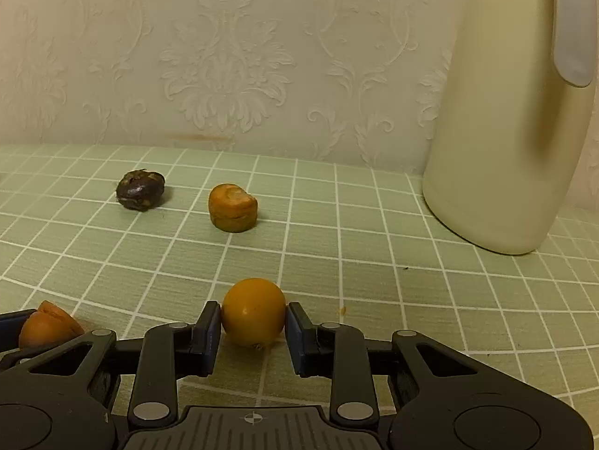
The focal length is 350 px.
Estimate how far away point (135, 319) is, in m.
0.18
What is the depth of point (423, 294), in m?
0.20
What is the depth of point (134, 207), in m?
0.26
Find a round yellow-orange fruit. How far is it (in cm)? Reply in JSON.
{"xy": [253, 310], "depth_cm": 13.7}
